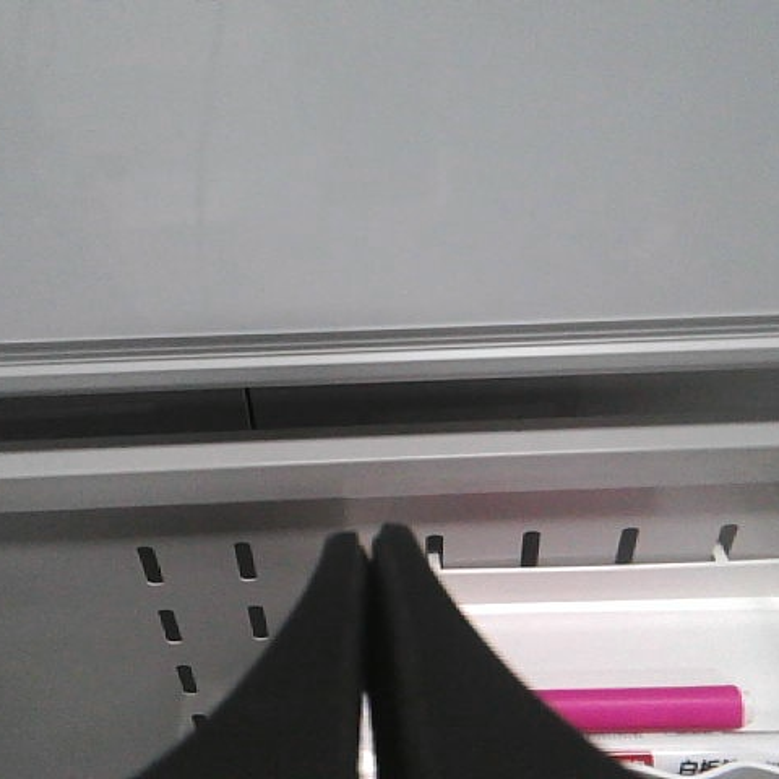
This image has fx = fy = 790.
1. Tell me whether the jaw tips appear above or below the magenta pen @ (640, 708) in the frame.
Above.
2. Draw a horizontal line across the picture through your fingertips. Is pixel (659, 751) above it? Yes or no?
No.
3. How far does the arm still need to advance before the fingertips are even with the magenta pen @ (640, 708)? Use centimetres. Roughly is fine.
14
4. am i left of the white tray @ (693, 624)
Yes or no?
Yes.
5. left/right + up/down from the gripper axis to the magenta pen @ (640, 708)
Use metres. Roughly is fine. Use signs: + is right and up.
[0.10, -0.15]
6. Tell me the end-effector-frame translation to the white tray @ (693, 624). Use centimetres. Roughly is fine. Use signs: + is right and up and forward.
[14, -14, 18]
